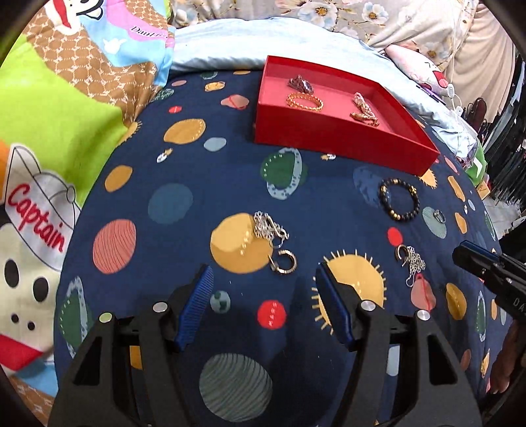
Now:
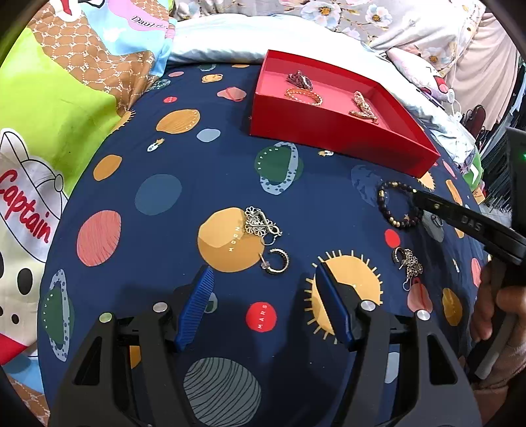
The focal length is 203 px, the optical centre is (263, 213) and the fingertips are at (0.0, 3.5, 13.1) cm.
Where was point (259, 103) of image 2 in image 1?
[262, 112]
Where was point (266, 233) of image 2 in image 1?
[274, 236]
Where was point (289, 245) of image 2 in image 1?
[296, 247]
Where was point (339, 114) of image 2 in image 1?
[340, 119]
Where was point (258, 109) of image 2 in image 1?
[262, 118]
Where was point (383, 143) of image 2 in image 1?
[384, 144]
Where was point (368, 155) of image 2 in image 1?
[370, 157]
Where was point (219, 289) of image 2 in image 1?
[231, 289]
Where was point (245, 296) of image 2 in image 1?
[255, 295]
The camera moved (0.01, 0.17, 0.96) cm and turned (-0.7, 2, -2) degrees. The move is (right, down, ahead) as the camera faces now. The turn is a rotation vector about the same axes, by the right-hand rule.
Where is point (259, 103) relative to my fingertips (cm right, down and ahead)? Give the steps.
Match in image 1: (262, 112)
Lens distortion: too large to triangulate
Depth ≈ 16.4 cm
Right of the camera ≈ -0.3 cm
Down from the camera ≈ -9.9 cm
Offset = (right, down, depth) − fingertips = (-0.3, -9.9, 16.4) − (0.0, 3.5, 13.1) = (-0.3, -13.4, 3.3) cm
Would closing now pinch that exact spot? no
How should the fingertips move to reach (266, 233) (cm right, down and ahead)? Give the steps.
Match in image 1: (274, 236)
Lens distortion: small
Corrected for the turn = (274, 236) rotated by (0.7, -2, 2) degrees = (266, 234)
Parallax in y = 234 − 233 = 1 px, too small to triangulate
Depth ≈ 14.4 cm
Right of the camera = (x − centre x) × depth ÷ focal length = (266 − 263) × 14.4 ÷ 203 = 0.2 cm
Down from the camera = (y − centre y) × depth ÷ focal length = (233 − 213) × 14.4 ÷ 203 = 1.4 cm
Offset = (right, down, depth) − fingertips = (0.2, 1.4, 14.4) − (0.0, 3.5, 13.1) = (0.2, -2.1, 1.3) cm
Would closing now pinch that exact spot? no
